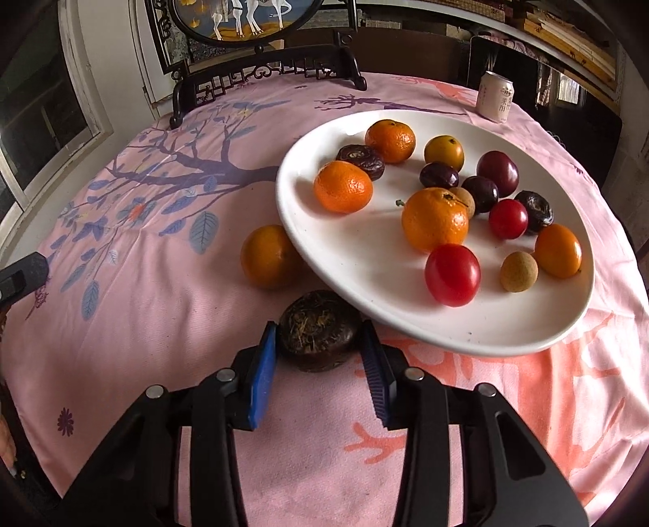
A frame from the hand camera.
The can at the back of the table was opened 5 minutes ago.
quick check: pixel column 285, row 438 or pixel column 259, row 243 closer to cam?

pixel column 285, row 438

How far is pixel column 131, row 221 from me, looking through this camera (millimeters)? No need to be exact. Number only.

202

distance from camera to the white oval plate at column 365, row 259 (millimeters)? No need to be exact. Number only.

144

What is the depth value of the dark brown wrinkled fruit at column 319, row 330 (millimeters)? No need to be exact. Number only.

105

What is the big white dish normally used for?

Serving or holding food.

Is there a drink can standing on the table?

Yes, behind the plate.

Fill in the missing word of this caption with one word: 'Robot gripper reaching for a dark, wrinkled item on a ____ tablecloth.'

Pink

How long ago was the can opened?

5 minutes ago.

